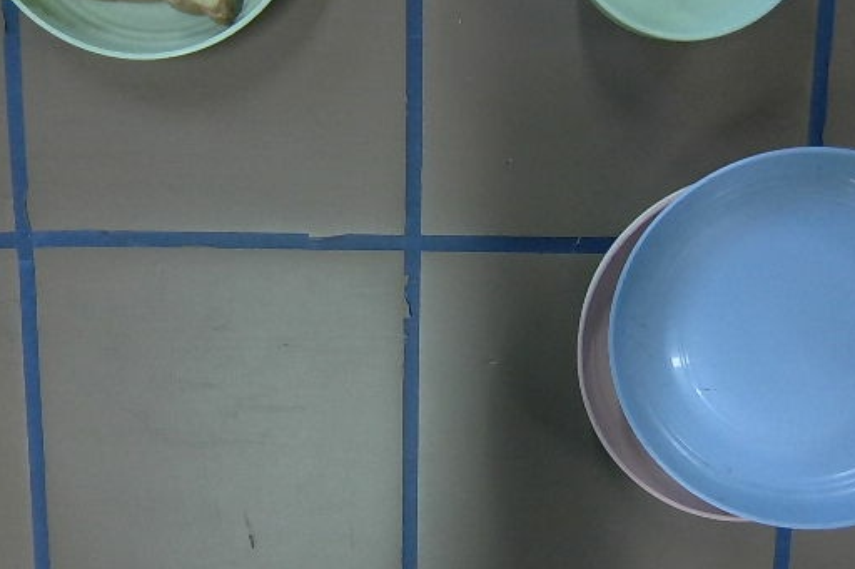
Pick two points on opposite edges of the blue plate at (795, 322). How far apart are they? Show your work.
True size ≈ 19.2 cm
Edges: (796, 149), (796, 526)
Apparent size = 526 - 149 = 377 px
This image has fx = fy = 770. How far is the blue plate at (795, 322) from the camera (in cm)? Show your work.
Distance = focal length × true size / apparent size = 770 × 19.2 / 377 = 39.2 cm
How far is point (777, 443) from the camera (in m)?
0.427
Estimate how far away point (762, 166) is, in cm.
39.3
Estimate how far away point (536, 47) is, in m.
0.462
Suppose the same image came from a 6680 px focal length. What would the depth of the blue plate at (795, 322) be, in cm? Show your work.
Distance = focal length × true size / apparent size = 6680 × 19.2 / 377 = 340.2 cm
